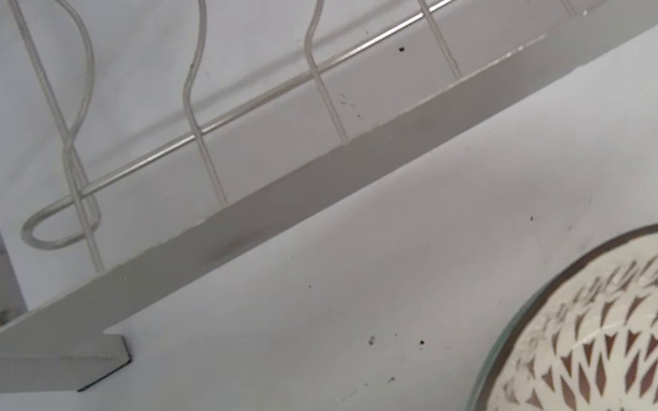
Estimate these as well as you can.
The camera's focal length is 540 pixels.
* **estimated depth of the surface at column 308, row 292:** 197 mm
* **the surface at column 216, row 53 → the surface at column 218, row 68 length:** 6 mm
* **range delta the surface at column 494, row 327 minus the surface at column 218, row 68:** -43 mm
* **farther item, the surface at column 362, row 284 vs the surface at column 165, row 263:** the surface at column 362, row 284
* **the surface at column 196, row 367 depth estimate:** 203 mm
